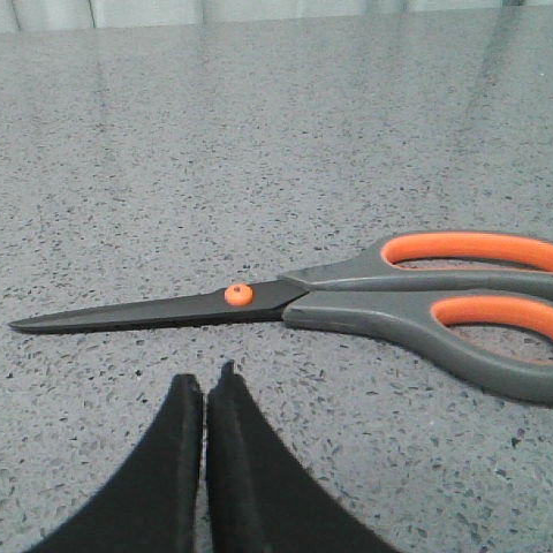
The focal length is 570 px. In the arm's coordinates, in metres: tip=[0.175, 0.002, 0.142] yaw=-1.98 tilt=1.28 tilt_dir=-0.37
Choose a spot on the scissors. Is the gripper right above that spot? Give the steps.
Scissors: pixel (365, 294)
Going straight down, the gripper lands at: (219, 518)
Offset right in the image ≈ 0.052 m
Offset up in the image ≈ 0.076 m
Image right, in the arm's axes = (cos(yaw), sin(yaw)) = (cos(-1.98), sin(-1.98)) = (-0.398, -0.917)
Image up, in the arm's axes = (-sin(yaw), cos(yaw)) = (0.917, -0.398)
Move = offset right × image right + offset up × image up = 0.052 × (-0.398, -0.917) + 0.076 × (0.917, -0.398) = (0.049, -0.078) m
New position = tip + move = (0.175, 0.002) + (0.049, -0.078) = (0.224, -0.076) m
Distance to move = √(0.049² + (-0.078)²) = 0.092 m
Lined up (within 0.02 m)? 0.092 ≥ 0.02, so no
